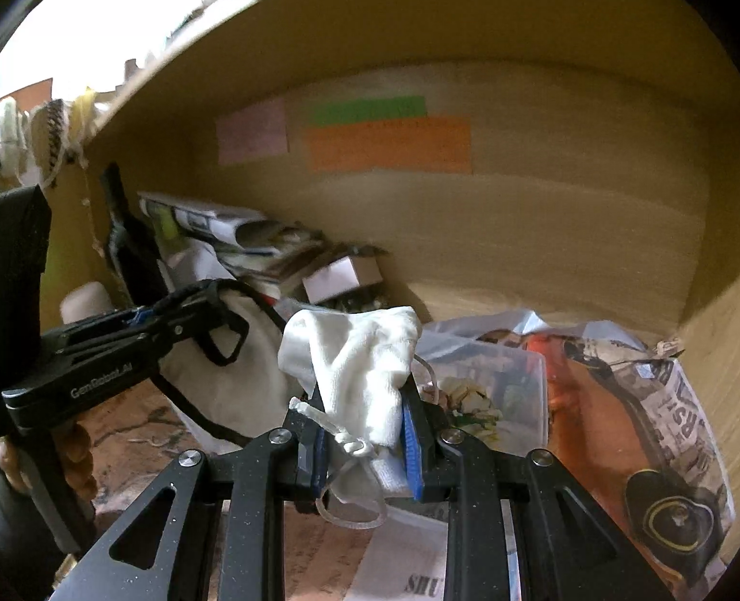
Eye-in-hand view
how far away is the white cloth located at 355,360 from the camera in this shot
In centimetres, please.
10.9 centimetres.
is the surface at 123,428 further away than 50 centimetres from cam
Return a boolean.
False
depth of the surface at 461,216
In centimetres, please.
31.3 centimetres.
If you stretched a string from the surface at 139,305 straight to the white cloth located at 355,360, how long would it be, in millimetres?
312 millimetres.
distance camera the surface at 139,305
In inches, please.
10.7 inches.
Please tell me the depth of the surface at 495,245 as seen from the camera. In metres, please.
0.310 metres.
